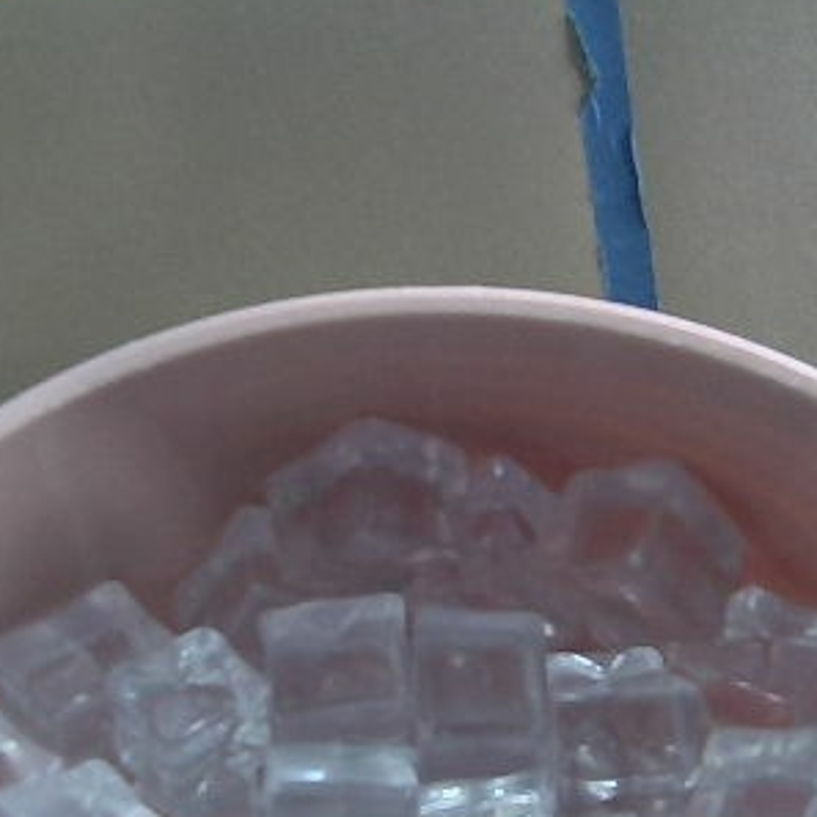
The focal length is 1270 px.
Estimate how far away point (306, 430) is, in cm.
19.1
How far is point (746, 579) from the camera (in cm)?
20.1
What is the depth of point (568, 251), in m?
0.25
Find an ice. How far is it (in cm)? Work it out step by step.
Pixel: (48, 669)
Endpoints: (24, 722), (139, 607)
Apparent size = sqrt((139 - 24)^2 + (722 - 607)^2) = 163 px
Physical size ≈ 2.5 cm
Depth = focal length * physical size / apparent size = 1270 * 2.5 / 163 = 19.5 cm
